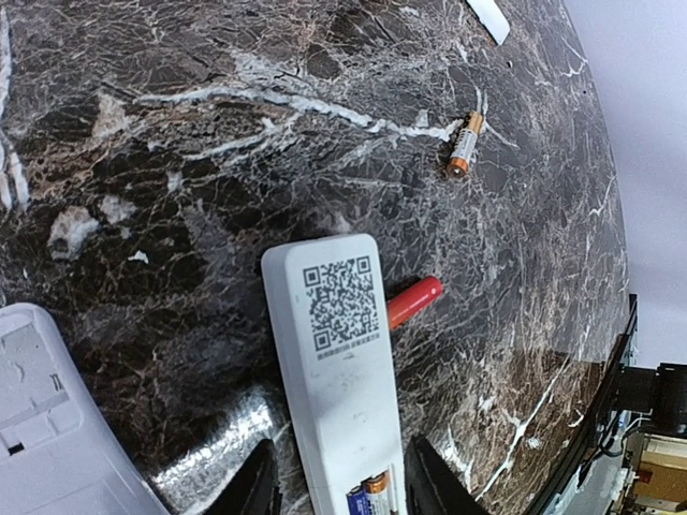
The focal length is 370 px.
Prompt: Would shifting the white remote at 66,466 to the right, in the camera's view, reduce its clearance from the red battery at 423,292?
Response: yes

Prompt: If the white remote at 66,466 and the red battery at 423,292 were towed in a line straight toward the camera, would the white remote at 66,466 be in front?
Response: yes

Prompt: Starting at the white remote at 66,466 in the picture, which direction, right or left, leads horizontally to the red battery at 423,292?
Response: right

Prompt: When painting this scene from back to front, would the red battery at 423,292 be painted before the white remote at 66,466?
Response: yes

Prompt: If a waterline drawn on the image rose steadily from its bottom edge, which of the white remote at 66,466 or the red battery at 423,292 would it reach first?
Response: the white remote

